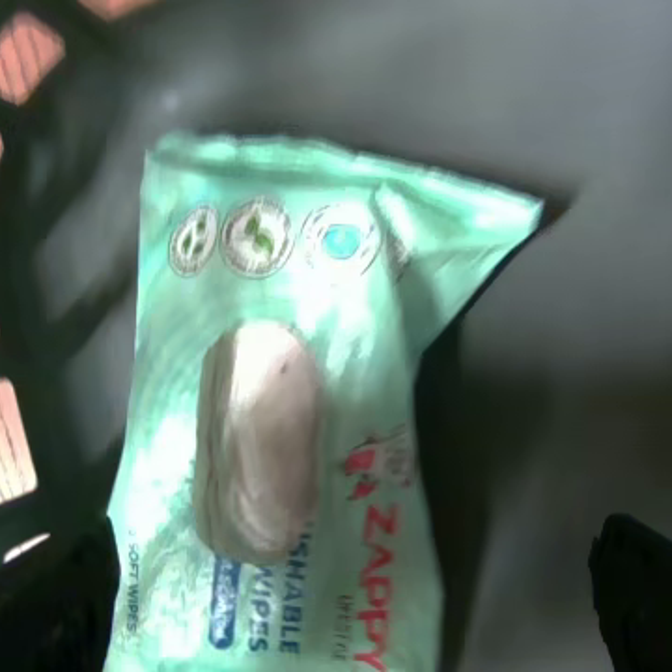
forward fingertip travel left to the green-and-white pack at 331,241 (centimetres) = 3.5
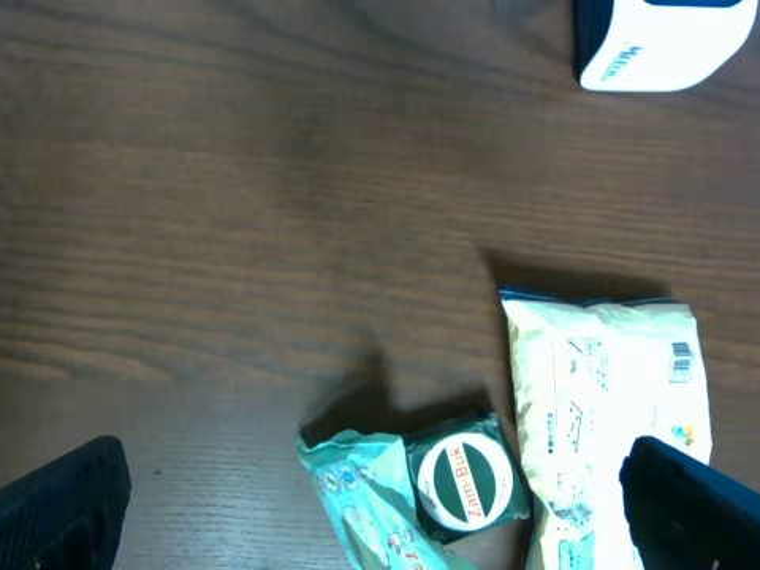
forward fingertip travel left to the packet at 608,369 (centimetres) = 15.7
